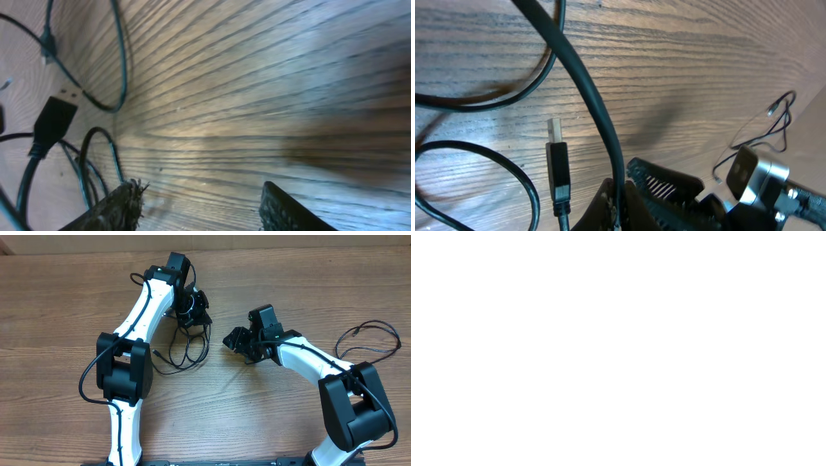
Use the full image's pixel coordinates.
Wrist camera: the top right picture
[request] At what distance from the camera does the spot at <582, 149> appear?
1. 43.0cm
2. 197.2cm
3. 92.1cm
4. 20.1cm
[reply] 4.
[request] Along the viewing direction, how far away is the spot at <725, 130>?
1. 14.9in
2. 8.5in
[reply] 1.
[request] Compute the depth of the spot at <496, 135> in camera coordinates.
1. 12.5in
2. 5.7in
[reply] 2.
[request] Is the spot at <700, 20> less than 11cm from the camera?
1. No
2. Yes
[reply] 1.
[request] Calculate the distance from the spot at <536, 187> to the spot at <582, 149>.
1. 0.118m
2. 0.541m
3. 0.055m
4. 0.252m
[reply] 3.
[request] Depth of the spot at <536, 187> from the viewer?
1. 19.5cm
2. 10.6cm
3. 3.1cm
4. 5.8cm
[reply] 1.
